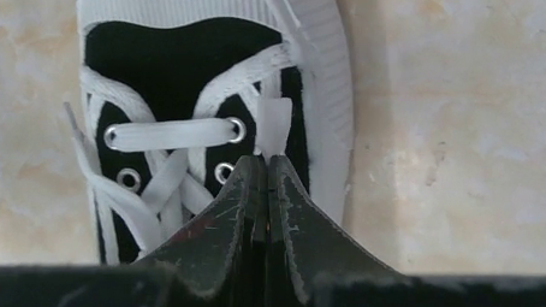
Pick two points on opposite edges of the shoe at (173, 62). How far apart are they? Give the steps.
Real size: about 9.2 cm
Opposite edges: (81, 80), (343, 31)
Size in the image = sqrt((343 - 81)^2 + (80 - 31)^2) = 267 px
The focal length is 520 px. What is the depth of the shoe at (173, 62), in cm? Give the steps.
Distance = focal length * real size / size in the image = 520 * 9.2 / 267 = 17.9 cm
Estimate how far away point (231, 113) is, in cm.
16.7
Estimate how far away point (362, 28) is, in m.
0.190
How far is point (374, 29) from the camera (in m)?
0.189
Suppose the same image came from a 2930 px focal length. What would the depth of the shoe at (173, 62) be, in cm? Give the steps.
Distance = focal length * real size / size in the image = 2930 * 9.2 / 267 = 101.0 cm
